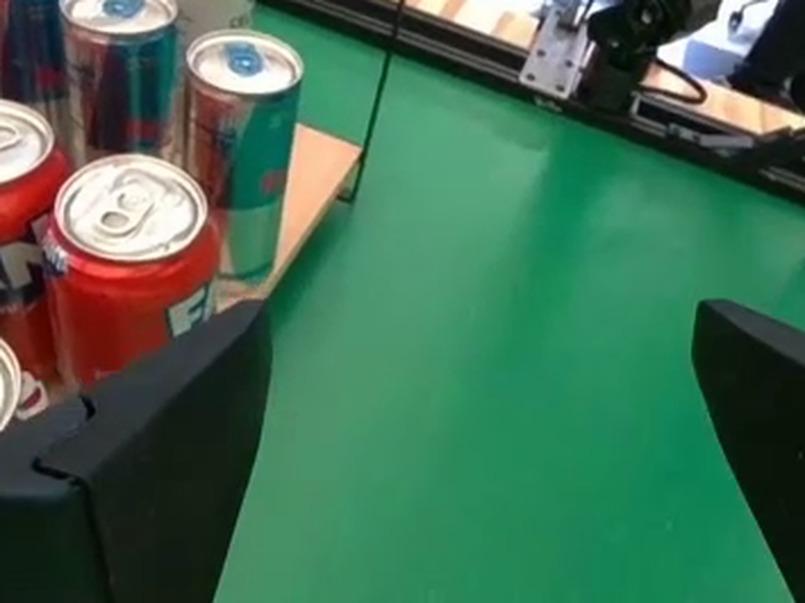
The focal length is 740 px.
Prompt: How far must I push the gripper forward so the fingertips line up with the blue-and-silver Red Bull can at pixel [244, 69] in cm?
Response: For the fingertips to be even with the blue-and-silver Red Bull can at pixel [244, 69], the arm must advance 24.2 cm.

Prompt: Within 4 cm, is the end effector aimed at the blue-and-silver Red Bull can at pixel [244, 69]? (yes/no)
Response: No

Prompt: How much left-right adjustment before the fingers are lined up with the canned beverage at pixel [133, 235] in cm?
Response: Measured left/right from the fingertips, the canned beverage at pixel [133, 235] sits 11.3 cm to the left.

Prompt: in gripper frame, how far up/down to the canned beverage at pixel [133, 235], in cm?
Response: The gripper's vertical error to the canned beverage at pixel [133, 235], expressed in its own frame, is 4.5 cm down.

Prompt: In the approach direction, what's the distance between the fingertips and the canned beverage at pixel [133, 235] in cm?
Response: Along the gripper's pointing direction, the canned beverage at pixel [133, 235] lies ahead of the fingertips by 14.7 cm.

